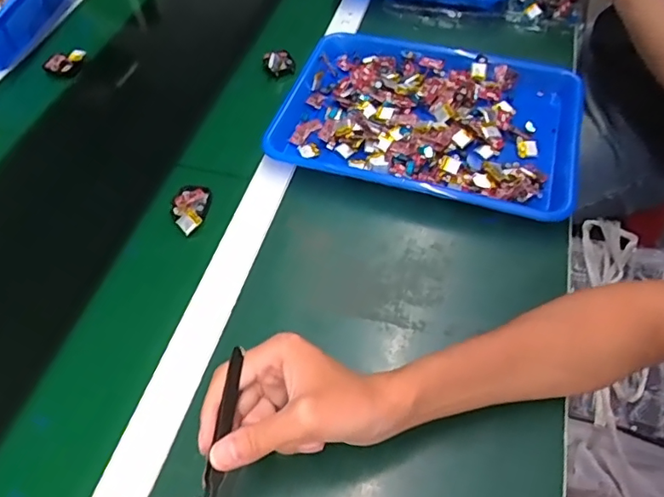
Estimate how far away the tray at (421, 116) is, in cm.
62.5
